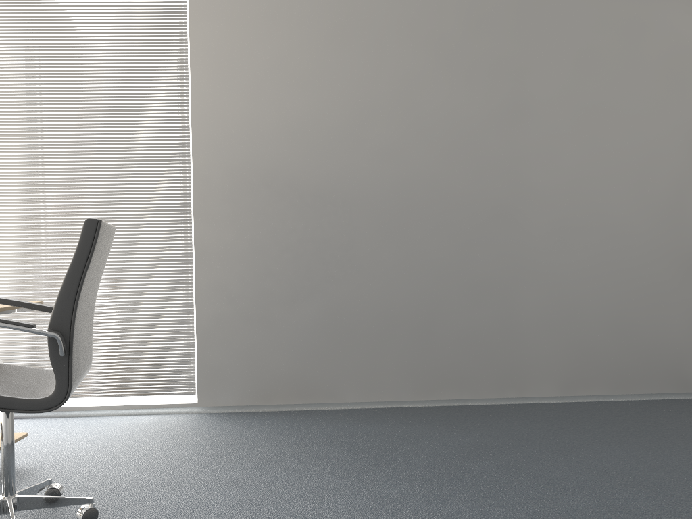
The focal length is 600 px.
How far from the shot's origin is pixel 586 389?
362 centimetres

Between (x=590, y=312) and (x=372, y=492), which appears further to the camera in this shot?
(x=590, y=312)

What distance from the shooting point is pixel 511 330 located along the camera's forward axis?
3.60m

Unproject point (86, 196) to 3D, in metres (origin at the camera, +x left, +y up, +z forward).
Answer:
(1.55, 0.37, 3.57)

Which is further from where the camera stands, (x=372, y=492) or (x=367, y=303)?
(x=367, y=303)

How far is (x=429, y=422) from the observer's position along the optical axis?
3.22 m

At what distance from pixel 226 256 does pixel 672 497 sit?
2488mm

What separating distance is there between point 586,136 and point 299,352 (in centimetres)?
216

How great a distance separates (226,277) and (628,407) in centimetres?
245

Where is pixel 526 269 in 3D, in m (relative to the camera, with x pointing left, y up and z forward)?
(-1.09, -0.06, 3.60)

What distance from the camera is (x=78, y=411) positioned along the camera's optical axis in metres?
3.49

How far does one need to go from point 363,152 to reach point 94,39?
1.73m

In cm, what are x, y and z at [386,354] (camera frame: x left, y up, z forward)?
(-24, -57, 357)

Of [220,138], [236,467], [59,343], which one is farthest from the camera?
[220,138]

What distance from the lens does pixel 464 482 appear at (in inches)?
93.6

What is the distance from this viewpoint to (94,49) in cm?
356

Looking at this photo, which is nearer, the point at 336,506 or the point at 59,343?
the point at 59,343

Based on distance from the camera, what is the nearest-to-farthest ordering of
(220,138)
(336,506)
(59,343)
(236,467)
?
(59,343) < (336,506) < (236,467) < (220,138)

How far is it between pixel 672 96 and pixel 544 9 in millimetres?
941

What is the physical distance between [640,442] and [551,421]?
1.56ft

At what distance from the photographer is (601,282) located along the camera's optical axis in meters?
3.62

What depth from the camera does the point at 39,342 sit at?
3565 millimetres

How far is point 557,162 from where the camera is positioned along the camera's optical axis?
360 centimetres
